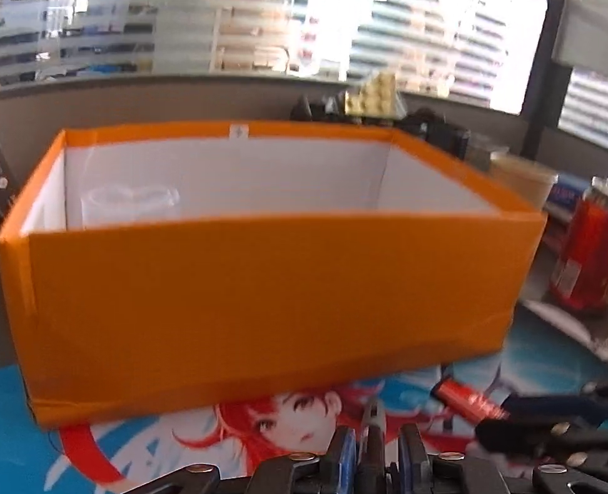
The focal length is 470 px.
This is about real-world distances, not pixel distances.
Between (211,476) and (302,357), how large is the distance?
141 millimetres

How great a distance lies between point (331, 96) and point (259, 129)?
0.190 metres

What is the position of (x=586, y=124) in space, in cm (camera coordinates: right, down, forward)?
(41.3, -20.4, 59.8)

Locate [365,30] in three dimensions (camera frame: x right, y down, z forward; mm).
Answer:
(63, -262, 516)

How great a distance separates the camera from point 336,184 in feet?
1.368

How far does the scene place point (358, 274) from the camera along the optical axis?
0.216 m

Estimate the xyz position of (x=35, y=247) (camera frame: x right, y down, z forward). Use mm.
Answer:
(-106, -4, 162)

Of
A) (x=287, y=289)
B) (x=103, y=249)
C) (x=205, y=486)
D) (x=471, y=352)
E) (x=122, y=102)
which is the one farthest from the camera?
(x=122, y=102)

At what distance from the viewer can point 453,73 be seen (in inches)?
23.22

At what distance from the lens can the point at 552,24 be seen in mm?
604

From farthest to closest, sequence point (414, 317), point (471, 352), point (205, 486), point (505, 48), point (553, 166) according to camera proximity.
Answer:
point (553, 166)
point (505, 48)
point (471, 352)
point (414, 317)
point (205, 486)

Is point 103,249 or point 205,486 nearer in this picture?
point 205,486

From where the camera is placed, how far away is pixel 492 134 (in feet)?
2.143

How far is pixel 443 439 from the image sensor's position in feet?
0.726

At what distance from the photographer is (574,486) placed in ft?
0.234

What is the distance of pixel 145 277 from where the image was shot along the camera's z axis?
0.181 meters

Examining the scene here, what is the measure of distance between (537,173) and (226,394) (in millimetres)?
418

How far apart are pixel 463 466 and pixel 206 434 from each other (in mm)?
158

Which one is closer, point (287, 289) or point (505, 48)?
point (287, 289)

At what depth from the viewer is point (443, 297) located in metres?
0.243

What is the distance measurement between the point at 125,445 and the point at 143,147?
22.4 centimetres

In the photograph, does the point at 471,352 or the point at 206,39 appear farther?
the point at 206,39

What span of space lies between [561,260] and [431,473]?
1.154 ft
